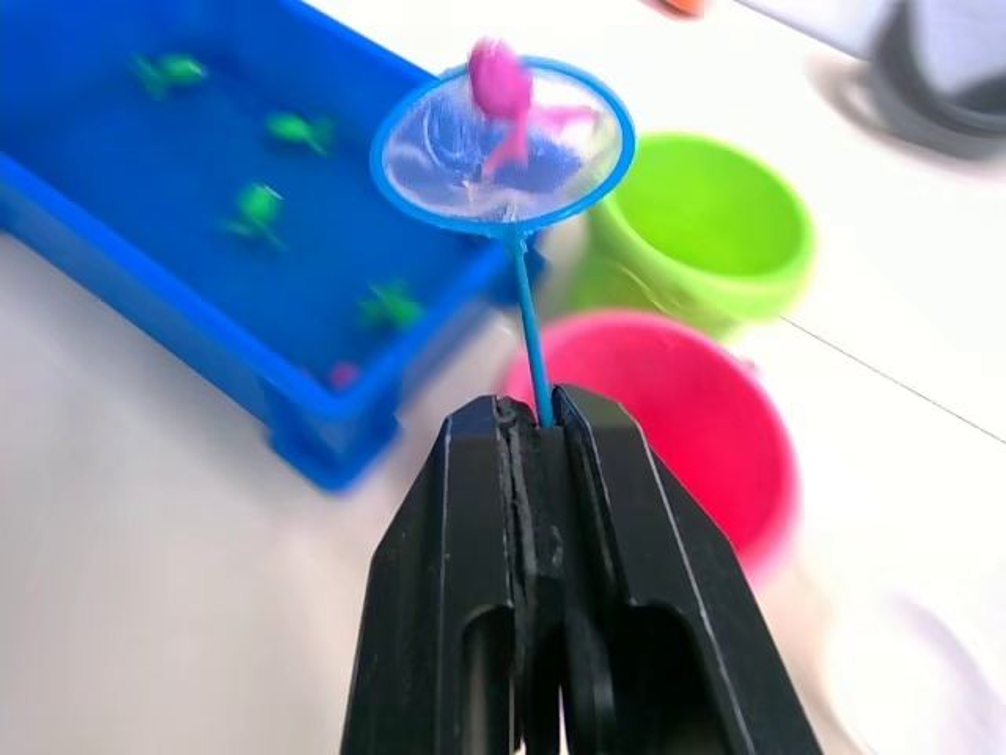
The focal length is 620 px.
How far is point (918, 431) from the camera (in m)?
0.36
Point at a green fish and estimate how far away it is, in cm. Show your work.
Location: (288, 126)
Edges: (269, 118), (330, 138)
Span in the image = √((330 - 269)² + (138 - 118)²) = 64 px
True span ≈ 3.8 cm
Distance from the camera = focal length · true span / span in the image = 620 · 3.8 / 64 = 36.8 cm
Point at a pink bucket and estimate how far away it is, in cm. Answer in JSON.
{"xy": [739, 423], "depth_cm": 23.7}
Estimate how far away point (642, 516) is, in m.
0.06
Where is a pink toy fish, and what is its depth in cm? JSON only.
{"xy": [500, 82], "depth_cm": 18.2}
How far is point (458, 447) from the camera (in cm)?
7.1
